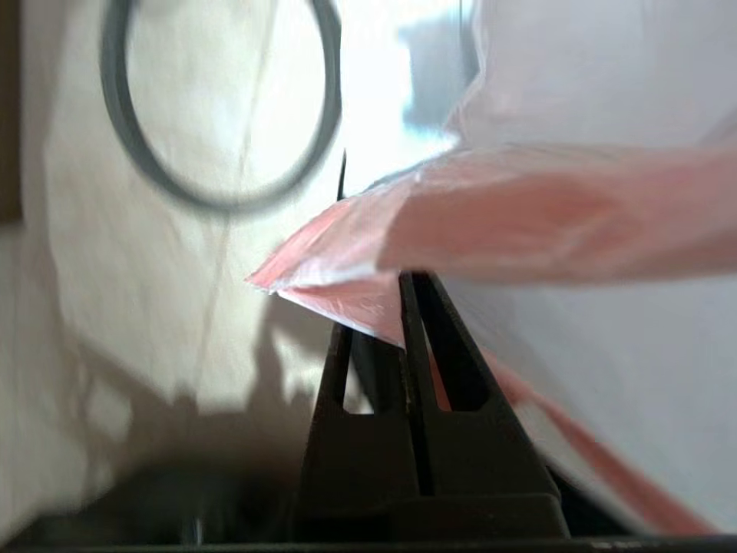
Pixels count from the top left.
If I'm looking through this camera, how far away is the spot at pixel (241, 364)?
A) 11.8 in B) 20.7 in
B
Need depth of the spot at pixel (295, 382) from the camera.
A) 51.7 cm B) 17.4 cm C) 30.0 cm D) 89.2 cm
A
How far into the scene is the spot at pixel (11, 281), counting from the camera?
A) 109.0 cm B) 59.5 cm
B
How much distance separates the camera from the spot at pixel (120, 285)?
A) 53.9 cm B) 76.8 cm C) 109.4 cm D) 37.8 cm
A
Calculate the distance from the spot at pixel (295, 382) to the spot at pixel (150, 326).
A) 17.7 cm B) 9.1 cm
A
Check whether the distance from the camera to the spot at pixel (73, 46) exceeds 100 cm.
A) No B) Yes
A
